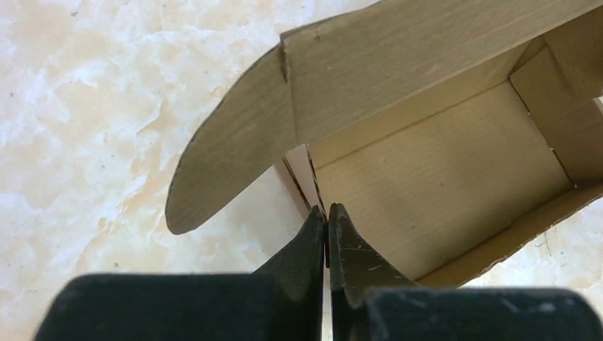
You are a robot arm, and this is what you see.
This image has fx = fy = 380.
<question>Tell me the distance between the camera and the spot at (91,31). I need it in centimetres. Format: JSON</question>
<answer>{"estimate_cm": 25.4}</answer>
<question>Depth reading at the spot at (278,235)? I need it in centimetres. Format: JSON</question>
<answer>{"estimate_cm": 23.4}</answer>
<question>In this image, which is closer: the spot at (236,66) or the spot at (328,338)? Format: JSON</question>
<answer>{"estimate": "spot at (328,338)"}</answer>
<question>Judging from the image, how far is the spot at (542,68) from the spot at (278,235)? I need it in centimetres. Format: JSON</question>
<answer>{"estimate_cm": 18.9}</answer>
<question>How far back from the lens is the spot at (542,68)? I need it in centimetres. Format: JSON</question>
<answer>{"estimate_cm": 21.5}</answer>
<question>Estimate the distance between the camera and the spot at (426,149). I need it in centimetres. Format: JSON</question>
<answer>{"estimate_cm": 24.4}</answer>
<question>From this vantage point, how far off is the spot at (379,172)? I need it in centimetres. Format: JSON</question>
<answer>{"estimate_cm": 24.1}</answer>
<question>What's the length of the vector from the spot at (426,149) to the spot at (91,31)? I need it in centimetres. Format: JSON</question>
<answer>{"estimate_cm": 23.2}</answer>
